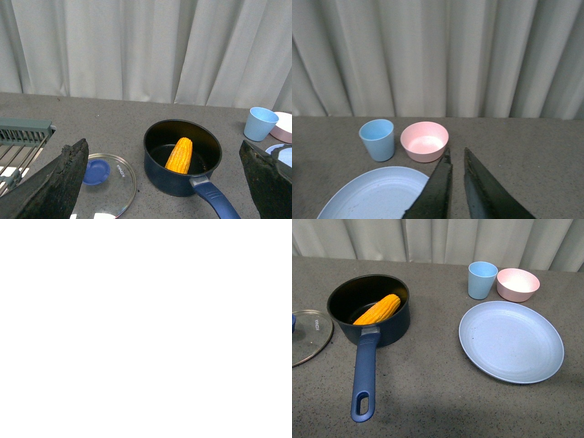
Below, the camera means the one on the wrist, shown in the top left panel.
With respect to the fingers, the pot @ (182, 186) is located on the right.
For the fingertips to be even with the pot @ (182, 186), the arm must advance 6 inches.
